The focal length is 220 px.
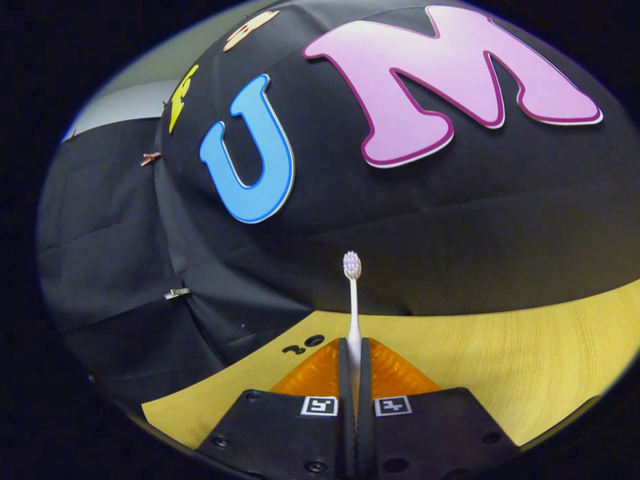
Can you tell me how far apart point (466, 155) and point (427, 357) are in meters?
0.347

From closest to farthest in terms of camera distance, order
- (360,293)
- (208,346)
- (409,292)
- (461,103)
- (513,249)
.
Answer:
(461,103)
(513,249)
(409,292)
(360,293)
(208,346)

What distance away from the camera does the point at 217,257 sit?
2.295ft

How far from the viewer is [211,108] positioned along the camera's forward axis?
0.386 metres

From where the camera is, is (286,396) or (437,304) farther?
(437,304)

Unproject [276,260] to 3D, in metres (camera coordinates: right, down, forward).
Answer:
(-0.113, 0.058, 0.541)

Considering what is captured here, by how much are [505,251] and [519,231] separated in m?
0.041

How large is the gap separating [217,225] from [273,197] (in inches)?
13.09

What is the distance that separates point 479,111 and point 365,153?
0.165 m

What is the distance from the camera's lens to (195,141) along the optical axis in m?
0.484

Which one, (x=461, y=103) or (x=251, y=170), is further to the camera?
(x=251, y=170)

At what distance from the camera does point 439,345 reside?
0.286m

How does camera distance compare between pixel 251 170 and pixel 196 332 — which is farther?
pixel 196 332

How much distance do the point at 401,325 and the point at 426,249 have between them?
0.217m

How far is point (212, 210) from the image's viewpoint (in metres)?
0.609

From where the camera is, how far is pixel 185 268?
77.0 cm

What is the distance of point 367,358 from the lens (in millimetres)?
99

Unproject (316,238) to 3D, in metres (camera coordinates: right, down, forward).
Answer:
(-0.007, -0.004, 0.416)

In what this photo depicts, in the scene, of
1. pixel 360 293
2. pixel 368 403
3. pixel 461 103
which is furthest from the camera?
pixel 360 293

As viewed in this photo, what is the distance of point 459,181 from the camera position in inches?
8.41

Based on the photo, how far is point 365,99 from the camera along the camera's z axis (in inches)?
8.55

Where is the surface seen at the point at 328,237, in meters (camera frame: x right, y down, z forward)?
(0.015, -0.006, 0.396)

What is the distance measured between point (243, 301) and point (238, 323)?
0.132 m
